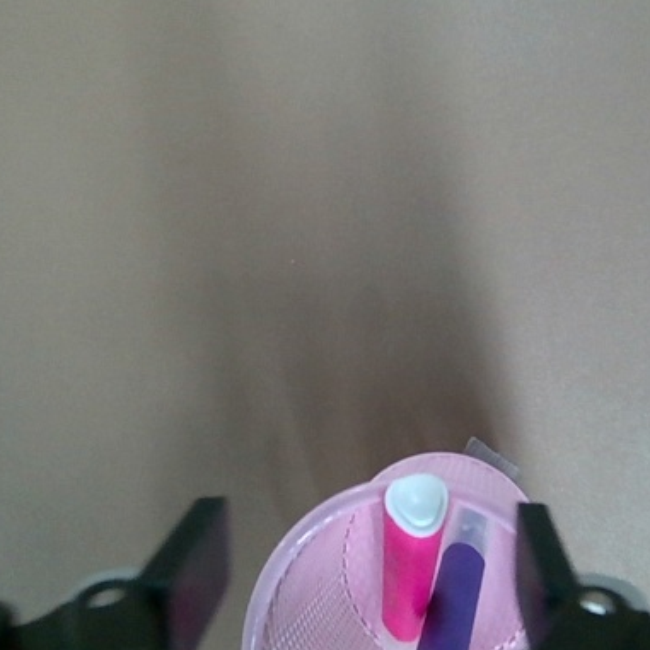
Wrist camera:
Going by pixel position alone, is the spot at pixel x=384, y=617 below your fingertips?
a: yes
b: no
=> a: yes
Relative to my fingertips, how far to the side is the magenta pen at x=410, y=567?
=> 0.9 centimeters to the right
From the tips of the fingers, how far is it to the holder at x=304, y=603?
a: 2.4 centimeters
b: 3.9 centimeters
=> b: 3.9 centimeters
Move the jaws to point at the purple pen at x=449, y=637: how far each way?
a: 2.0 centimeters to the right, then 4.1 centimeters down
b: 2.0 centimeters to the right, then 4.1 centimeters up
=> a: 2.0 centimeters to the right, then 4.1 centimeters down
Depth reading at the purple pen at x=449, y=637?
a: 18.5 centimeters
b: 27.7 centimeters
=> a: 18.5 centimeters
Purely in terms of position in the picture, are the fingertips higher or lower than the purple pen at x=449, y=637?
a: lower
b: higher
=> b: higher
